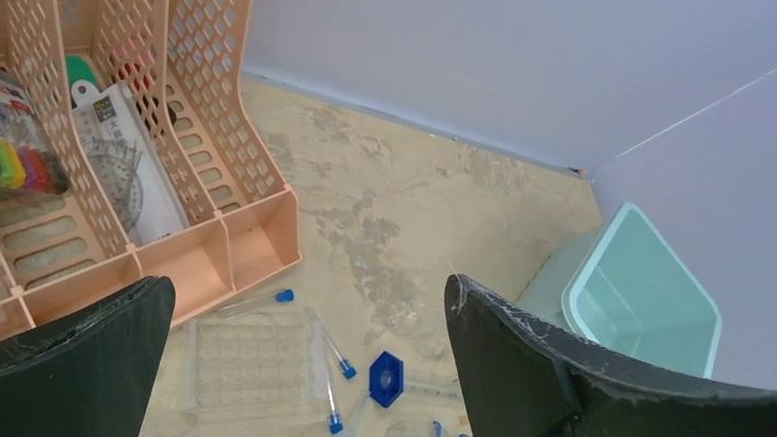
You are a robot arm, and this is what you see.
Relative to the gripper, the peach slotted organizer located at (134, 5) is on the left.
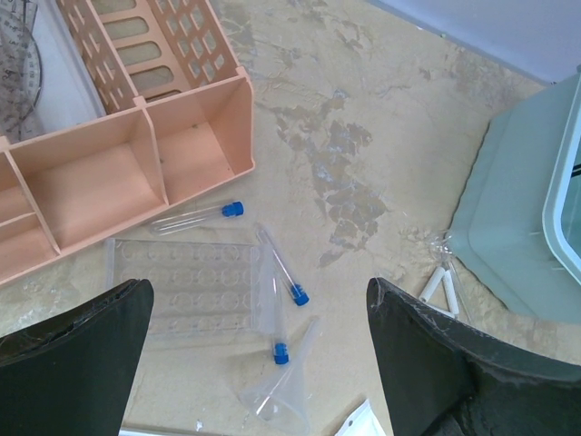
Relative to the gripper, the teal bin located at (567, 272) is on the right.
